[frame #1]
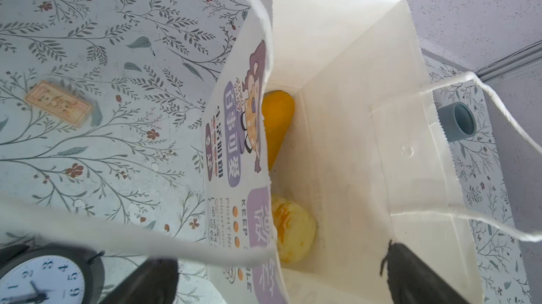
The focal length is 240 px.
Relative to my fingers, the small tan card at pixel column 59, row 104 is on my left.
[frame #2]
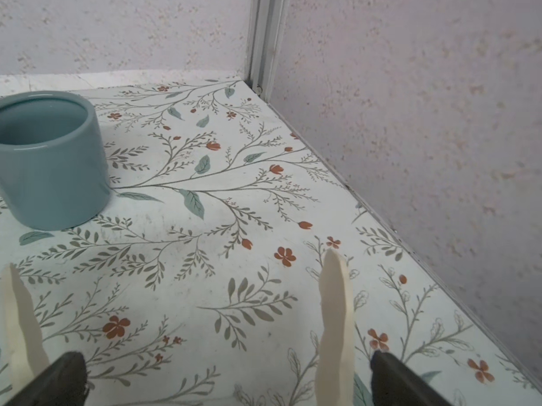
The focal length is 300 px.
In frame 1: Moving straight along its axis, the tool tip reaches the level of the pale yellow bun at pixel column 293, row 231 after 116 mm.
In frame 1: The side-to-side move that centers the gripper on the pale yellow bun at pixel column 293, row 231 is 11 mm to the right.
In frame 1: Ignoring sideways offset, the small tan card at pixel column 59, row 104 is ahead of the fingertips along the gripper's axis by 208 mm.
